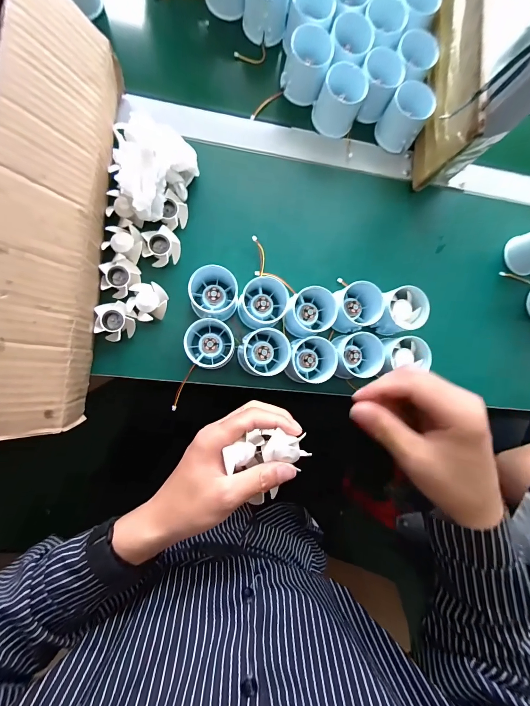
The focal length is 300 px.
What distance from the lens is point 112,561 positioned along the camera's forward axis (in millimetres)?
261

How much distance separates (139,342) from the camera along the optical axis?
1.182 feet

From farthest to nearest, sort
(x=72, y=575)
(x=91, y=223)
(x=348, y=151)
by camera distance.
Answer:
(x=348, y=151) > (x=91, y=223) > (x=72, y=575)

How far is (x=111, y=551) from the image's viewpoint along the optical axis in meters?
0.258

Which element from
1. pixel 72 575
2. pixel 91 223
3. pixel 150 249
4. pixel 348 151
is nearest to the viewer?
pixel 72 575

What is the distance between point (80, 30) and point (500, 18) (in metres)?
0.749

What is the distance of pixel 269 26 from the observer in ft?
1.241

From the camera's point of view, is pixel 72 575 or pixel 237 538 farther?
pixel 237 538

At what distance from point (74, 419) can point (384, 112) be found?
0.523 meters

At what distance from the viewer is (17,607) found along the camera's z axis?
0.251 m

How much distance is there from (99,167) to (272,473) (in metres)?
0.347

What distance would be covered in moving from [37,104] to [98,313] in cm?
18.3

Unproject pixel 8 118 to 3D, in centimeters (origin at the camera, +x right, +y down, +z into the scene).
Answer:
(-20.3, -18.6, 23.9)

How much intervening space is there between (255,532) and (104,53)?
23.95 inches

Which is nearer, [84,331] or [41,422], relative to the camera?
[41,422]

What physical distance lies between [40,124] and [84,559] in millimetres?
374

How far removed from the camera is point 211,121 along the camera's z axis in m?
0.373

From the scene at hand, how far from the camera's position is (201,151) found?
372mm

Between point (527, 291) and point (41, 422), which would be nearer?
point (41, 422)

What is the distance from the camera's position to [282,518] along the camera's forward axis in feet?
1.654

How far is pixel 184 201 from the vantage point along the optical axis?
36.0cm

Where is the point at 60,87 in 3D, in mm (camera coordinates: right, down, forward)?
(-183, -238, 271)

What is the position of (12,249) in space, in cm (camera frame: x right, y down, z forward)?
(-20.3, -8.3, 24.3)
